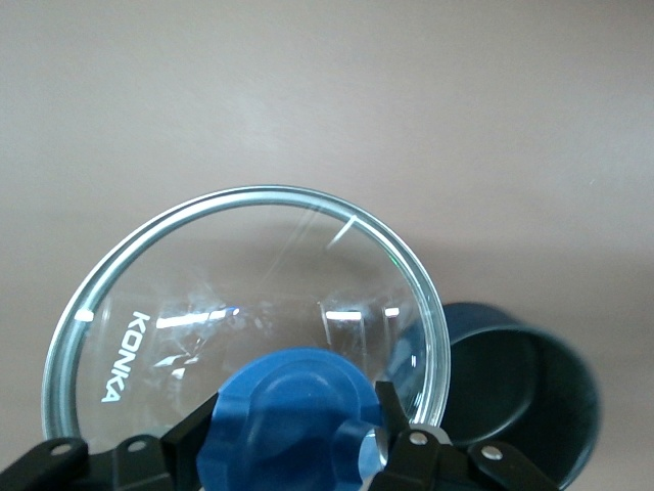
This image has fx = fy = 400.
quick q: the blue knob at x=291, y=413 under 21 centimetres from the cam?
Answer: yes
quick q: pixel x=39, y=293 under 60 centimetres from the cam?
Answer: yes
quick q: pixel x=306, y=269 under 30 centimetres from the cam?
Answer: no
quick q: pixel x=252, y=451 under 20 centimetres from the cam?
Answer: yes
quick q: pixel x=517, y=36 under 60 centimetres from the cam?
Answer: yes
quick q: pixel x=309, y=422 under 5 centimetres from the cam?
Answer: no
